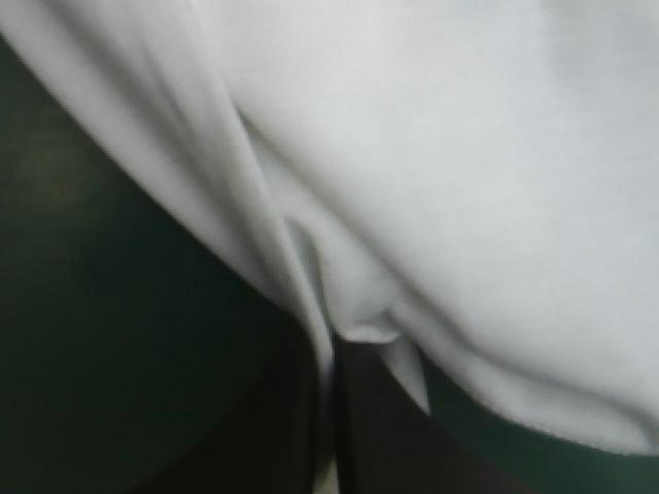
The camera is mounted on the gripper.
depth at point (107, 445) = 4.6 in
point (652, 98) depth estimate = 3.7 in
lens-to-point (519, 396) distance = 4.3 in
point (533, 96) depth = 3.6 in
